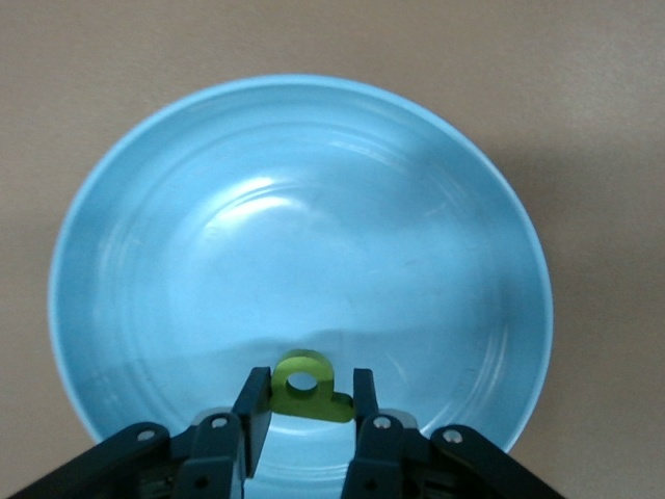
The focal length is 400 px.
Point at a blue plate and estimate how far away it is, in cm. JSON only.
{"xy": [275, 215], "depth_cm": 17.0}
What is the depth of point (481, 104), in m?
0.162
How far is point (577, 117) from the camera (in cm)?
16.2
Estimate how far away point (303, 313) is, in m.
0.178
